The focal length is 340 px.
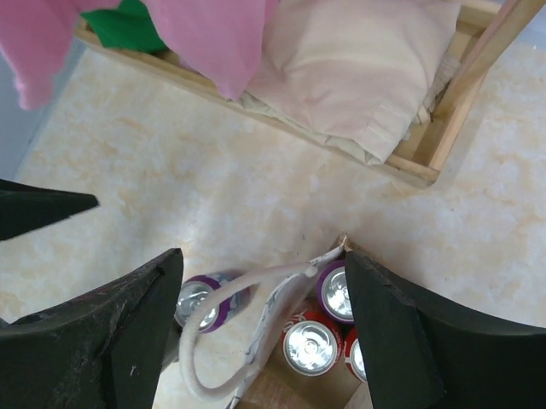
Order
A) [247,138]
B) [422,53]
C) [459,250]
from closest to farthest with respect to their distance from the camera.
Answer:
[422,53] → [459,250] → [247,138]

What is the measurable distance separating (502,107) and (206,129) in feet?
1.348

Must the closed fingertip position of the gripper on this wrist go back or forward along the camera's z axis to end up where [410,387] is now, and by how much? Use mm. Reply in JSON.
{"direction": "back", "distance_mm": 69}

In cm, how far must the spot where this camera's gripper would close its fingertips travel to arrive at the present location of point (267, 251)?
32.5

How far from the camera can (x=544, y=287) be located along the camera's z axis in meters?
0.406

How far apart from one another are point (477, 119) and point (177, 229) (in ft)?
1.458

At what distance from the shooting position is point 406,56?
0.394m

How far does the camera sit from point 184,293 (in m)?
0.368

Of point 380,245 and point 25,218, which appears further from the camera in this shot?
point 380,245

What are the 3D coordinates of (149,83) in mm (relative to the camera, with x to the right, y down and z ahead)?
(-198, -198, 533)

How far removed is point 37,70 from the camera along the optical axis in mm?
169

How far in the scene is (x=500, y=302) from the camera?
413 millimetres

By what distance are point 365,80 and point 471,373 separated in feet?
1.277

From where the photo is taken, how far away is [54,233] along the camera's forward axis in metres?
0.536

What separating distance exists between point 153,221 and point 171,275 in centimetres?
40.2

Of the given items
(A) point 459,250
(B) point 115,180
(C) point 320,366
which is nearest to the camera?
(C) point 320,366

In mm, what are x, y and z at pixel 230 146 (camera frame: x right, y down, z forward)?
(-63, -91, 498)

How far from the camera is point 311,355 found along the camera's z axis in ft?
1.095

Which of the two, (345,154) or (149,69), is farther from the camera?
(149,69)

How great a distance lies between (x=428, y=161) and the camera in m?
0.401

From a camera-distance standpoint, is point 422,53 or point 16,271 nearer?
point 422,53

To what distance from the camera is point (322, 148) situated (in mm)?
473

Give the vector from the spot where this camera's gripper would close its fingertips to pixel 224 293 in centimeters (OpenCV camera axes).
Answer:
(-3.2, 4.3, 9.5)

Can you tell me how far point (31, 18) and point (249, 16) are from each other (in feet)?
0.572

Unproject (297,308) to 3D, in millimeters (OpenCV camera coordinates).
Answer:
(28, 118, 390)

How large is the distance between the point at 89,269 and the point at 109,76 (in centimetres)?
31.7

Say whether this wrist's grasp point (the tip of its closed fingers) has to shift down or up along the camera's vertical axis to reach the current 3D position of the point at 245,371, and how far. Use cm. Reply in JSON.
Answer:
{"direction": "down", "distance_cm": 13.0}
